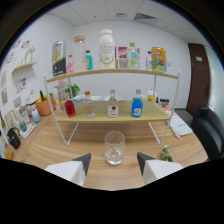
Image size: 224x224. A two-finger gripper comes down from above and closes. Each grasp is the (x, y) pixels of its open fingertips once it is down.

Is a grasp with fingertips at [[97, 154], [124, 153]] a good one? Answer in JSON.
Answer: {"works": false, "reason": "slips"}

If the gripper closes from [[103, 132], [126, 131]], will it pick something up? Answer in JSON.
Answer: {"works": false, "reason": "misses"}

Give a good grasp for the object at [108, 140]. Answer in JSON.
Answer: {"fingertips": [[102, 143], [127, 143]]}

